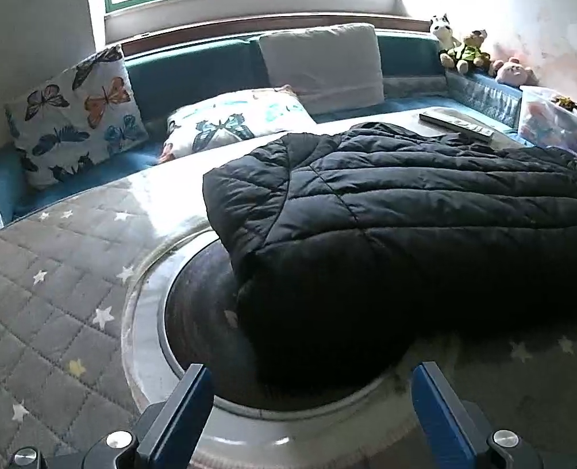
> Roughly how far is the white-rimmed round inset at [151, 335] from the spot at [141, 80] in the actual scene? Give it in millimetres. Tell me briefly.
Looks like 1574mm.
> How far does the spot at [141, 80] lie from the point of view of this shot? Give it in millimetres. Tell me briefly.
Depth: 1465mm.
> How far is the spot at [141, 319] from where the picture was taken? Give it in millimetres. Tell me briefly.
That's 274mm.
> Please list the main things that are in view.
Black quilted item, cushions, stuffed toys, table with round inset, bench seating, plastic container, gripper fingers
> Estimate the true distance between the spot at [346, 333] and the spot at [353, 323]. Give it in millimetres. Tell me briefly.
approx 8mm
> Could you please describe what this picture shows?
A black quilted item lies across a table with a round dark inset, in front of a blue-green bench with cushions and stuffed toys, while two gripper fingers are visible at the bottom edge.
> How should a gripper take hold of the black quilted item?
Pinch a fold of the soft fabric firmly and lift it slowly.
